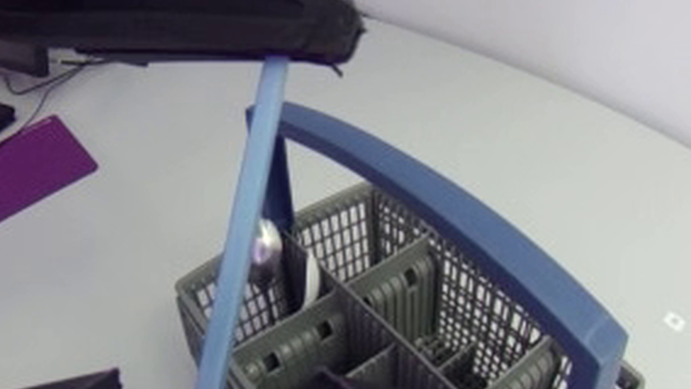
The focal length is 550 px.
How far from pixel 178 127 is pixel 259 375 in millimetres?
498

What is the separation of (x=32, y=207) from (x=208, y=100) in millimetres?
291

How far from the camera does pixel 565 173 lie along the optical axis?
0.55 metres

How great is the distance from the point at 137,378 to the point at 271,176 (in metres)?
0.21

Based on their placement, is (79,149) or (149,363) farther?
(79,149)

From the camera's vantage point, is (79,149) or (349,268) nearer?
(349,268)

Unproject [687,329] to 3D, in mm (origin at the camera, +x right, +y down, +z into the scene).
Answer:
(286, 99, 381)

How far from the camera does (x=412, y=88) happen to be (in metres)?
0.73

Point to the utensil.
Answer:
(242,244)

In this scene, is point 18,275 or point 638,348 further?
point 18,275

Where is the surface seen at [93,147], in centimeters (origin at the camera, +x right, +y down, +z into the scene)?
(-34.1, -7.0, 70.0)

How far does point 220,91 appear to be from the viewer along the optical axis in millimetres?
786

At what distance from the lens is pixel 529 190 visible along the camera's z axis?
53.7 cm

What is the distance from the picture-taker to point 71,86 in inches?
35.47

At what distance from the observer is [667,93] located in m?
0.59

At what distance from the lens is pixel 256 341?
28.0 cm

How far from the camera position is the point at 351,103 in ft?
2.34

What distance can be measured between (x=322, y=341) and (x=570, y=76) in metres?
0.57
